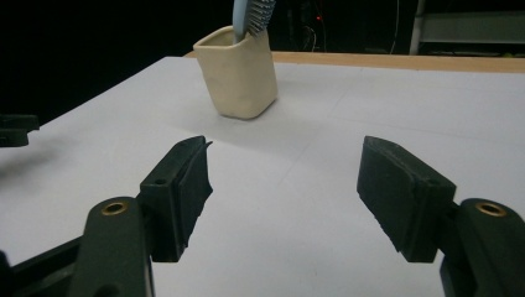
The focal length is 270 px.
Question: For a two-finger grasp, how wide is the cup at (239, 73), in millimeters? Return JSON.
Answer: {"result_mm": 96}

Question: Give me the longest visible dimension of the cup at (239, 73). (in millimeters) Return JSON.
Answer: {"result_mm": 139}

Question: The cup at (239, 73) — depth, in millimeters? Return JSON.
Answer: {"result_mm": 333}

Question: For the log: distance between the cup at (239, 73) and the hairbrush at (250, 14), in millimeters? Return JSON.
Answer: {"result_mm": 68}

